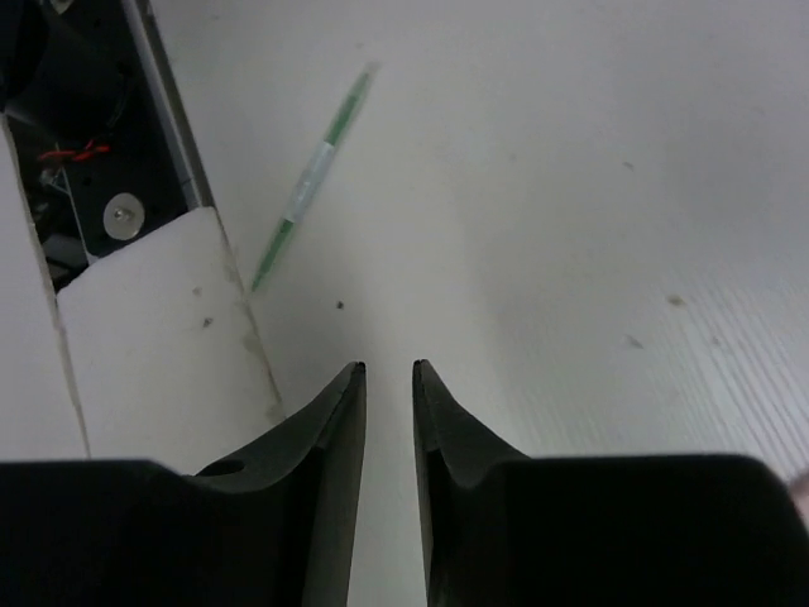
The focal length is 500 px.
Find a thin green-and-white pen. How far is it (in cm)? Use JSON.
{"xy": [310, 183], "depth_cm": 28.6}
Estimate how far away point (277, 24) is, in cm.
30.4
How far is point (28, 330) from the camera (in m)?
0.323
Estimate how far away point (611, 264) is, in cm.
24.2
